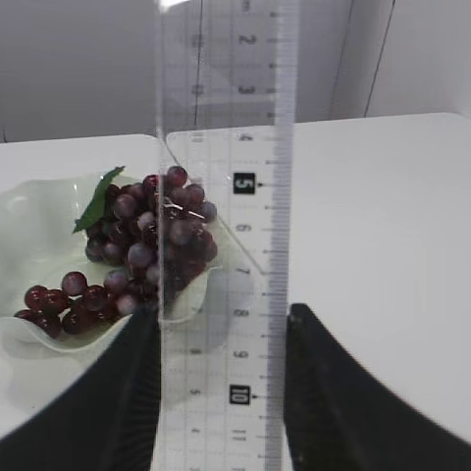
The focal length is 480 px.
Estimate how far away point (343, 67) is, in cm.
129.0
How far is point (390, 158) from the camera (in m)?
0.74
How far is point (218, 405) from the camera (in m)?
0.12
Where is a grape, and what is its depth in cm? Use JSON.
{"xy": [73, 282], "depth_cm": 35.7}
